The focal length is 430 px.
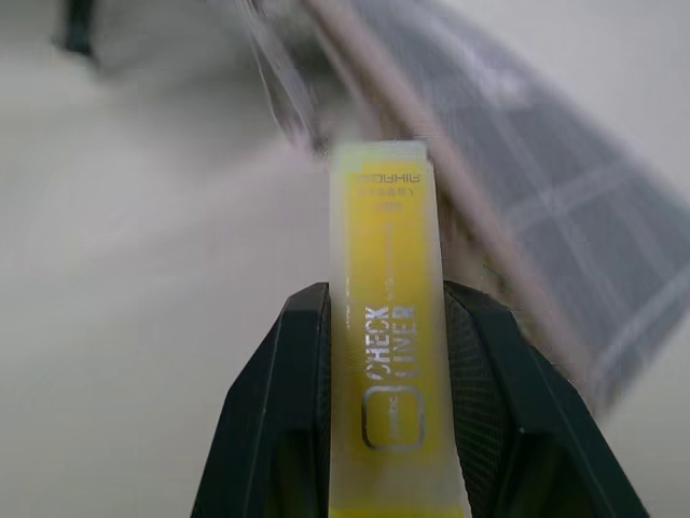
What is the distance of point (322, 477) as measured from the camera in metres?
0.061

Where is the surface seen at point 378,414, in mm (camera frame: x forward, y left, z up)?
(77, -7, -28)

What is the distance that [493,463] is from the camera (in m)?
0.061

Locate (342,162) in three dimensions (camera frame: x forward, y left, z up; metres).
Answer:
(0.100, -0.001, 0.023)

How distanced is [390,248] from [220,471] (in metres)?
0.054

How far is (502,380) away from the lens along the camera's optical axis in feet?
0.202

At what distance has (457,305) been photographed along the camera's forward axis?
7.9 centimetres

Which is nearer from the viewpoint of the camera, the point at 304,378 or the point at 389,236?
the point at 304,378

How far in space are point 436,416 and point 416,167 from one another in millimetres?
55

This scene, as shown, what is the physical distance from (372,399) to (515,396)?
0.027 metres

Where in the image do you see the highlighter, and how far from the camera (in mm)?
[388, 355], 81 mm

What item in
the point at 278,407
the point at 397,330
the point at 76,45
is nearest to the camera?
the point at 278,407

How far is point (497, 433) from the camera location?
0.199 ft

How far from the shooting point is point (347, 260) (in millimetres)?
90

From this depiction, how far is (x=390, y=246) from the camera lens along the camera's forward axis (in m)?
0.091

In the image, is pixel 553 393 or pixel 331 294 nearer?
pixel 553 393

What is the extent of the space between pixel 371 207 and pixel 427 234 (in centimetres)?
1.4

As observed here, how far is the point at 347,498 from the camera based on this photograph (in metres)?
0.075
